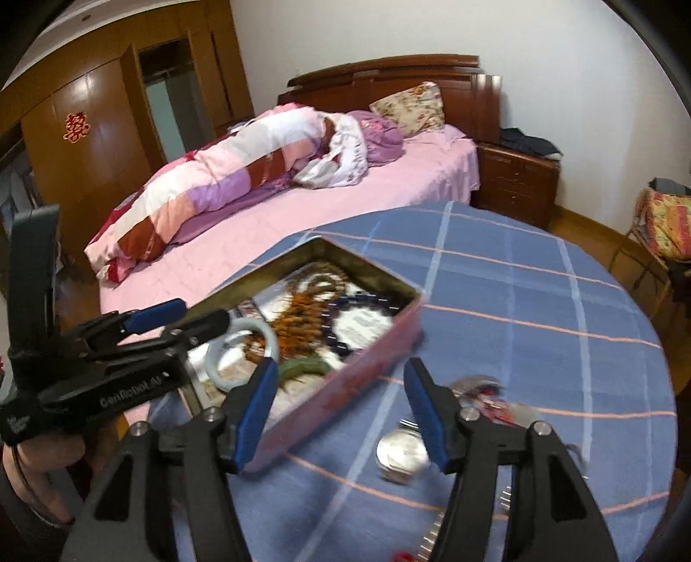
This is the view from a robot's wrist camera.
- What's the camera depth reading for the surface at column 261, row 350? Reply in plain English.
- Estimated at 23.3 cm.
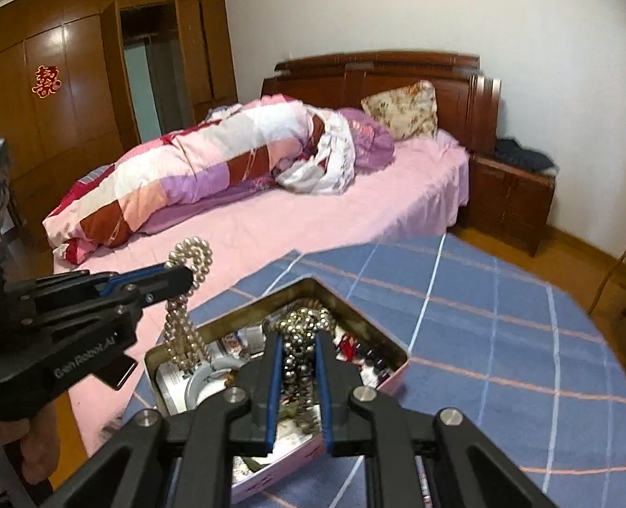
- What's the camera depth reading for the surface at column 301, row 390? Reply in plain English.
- Estimated at 11.6 cm.
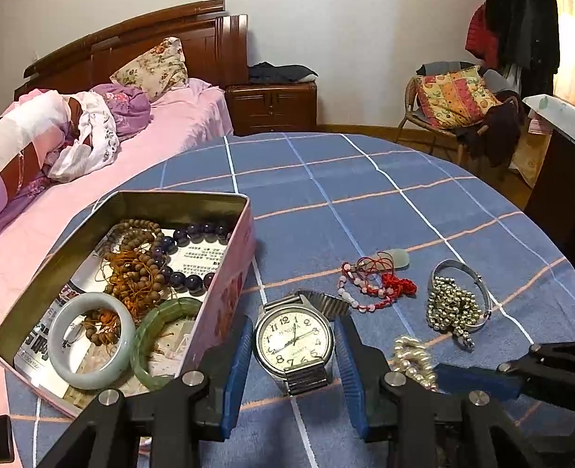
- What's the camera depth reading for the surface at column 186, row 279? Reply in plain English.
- Estimated at 20.7 cm.
